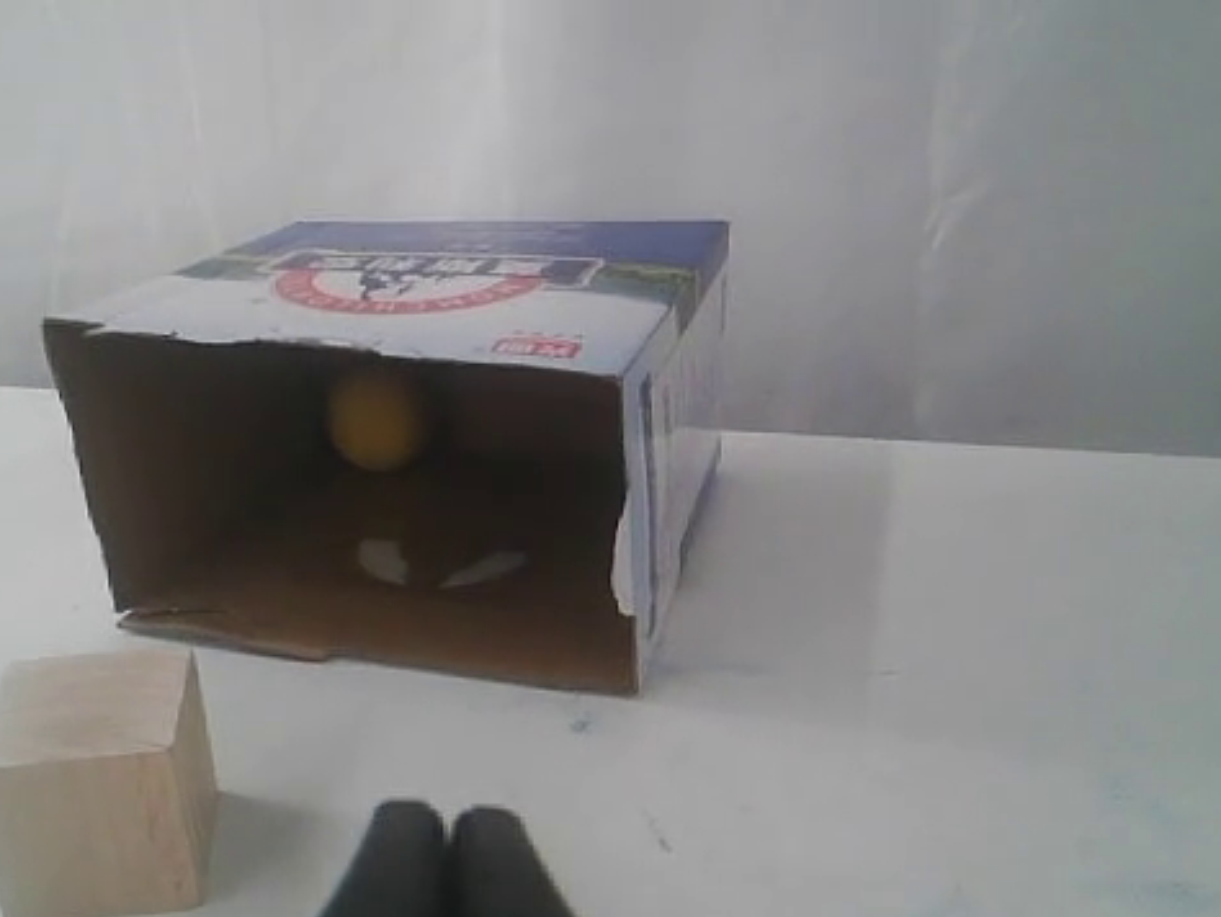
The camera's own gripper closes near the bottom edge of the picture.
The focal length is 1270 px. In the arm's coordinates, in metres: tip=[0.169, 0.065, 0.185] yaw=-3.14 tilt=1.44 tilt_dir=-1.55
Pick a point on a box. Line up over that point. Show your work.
Box: pixel (681, 415)
Where the gripper would land: below the picture
Gap right in the picture ≈ 0.083 m
Gap up in the picture ≈ 0.376 m
Picture right, in the arm's axes = (cos(yaw), sin(yaw)) = (cos(-3.14), sin(-3.14)) = (-1.000, -0.002)
Picture up, in the arm's axes = (-sin(yaw), cos(yaw)) = (0.002, -1.000)
Move = gap right × picture right + gap up × picture up = 0.083 × (-1.000, -0.002) + 0.376 × (0.002, -1.000) = (-0.082, -0.376) m
New position = tip + move = (0.169, 0.065) + (-0.082, -0.376) = (0.087, -0.311) m
Length of the move = √((-0.082)² + (-0.376)²) = 0.385 m
Lined up before the move (within 0.02 m)? 0.385 ≥ 0.02, so no
